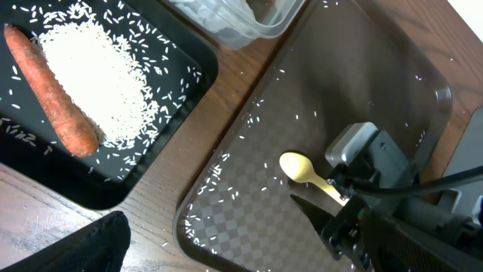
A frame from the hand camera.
Question: how far left or right do the fingers have to go to be in line with the black tray at (x=98, y=191)
A rough figure will do.
Answer: The left-right offset of the black tray at (x=98, y=191) with respect to the end effector is 146 mm left.

Question: how far is the hand from the carrot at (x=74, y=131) at the finger tips
A rough figure will do.
Answer: The Euclidean distance from the gripper fingertips to the carrot is 200 mm.

